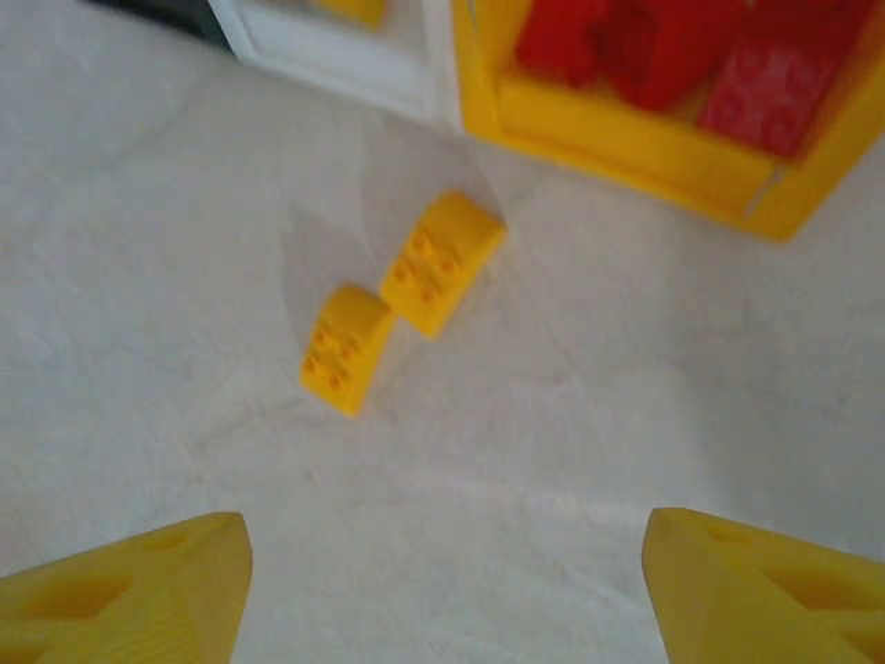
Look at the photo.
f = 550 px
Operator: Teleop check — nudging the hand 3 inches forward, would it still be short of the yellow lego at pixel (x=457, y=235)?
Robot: Yes
